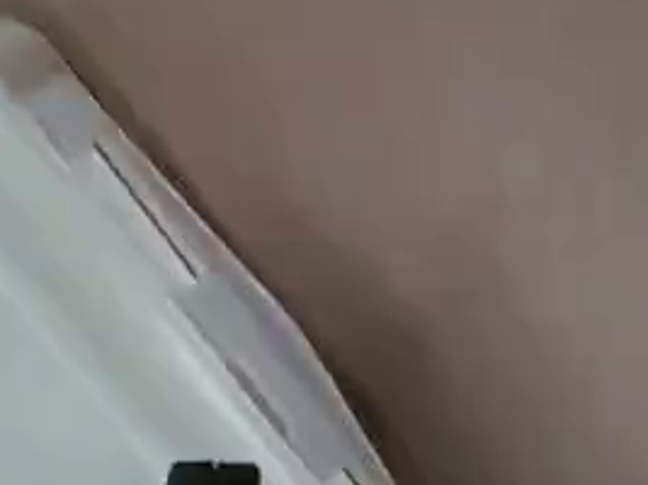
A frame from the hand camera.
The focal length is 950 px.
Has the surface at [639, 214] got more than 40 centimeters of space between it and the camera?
no
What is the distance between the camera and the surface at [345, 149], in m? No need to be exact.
0.31 meters
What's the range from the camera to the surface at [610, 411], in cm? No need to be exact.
35 centimeters
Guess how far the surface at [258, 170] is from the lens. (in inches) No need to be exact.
12 inches
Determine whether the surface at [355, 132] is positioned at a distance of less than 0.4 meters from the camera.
yes
